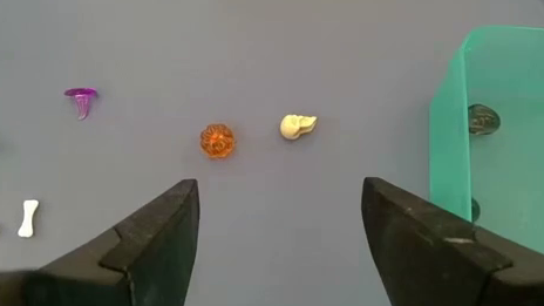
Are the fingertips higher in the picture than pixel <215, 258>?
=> Yes.
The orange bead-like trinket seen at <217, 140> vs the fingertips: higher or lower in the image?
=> Higher.
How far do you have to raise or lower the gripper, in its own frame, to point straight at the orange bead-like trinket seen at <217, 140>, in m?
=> Down 0.036 m.
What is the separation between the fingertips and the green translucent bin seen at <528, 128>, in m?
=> Approximately 0.225 m.
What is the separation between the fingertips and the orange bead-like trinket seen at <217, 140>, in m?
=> Approximately 0.152 m.
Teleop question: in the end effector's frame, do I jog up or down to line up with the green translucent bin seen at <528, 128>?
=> Down.
